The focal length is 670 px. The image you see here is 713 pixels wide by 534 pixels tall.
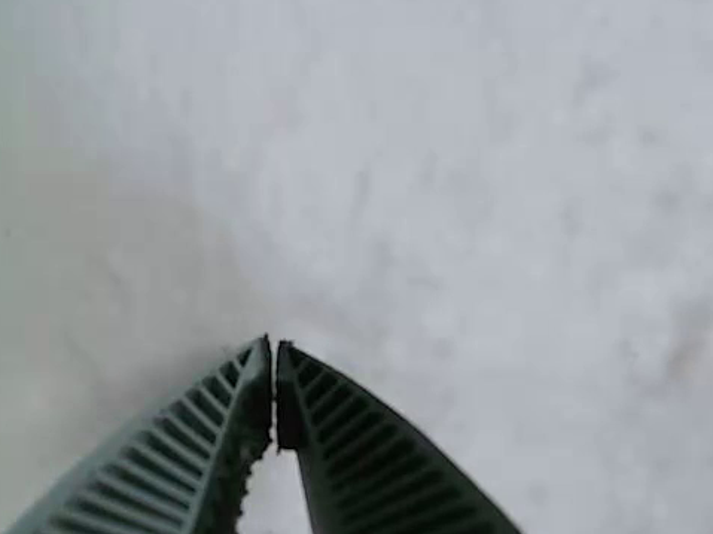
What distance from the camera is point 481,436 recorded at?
0.427 feet

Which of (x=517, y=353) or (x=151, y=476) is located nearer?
(x=151, y=476)

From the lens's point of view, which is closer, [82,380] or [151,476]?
[151,476]

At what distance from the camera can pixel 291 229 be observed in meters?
0.124

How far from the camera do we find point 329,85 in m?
0.120

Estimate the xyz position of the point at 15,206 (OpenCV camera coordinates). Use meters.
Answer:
(-0.064, -0.011, 0.123)

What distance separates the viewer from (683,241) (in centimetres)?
12.6

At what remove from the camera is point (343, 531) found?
0.088 m

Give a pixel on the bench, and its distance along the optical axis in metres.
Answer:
[430,109], 0.121 metres

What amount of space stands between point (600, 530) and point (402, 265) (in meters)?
0.063

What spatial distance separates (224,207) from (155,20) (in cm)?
3.6

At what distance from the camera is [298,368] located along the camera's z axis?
0.116 meters

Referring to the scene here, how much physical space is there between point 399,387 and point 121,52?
0.264 ft

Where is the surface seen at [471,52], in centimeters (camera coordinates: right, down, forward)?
(2.0, -3.8, 12.0)

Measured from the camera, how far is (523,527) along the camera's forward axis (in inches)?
5.24

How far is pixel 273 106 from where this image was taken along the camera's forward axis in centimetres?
12.1

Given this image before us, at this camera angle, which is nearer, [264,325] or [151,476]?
[151,476]
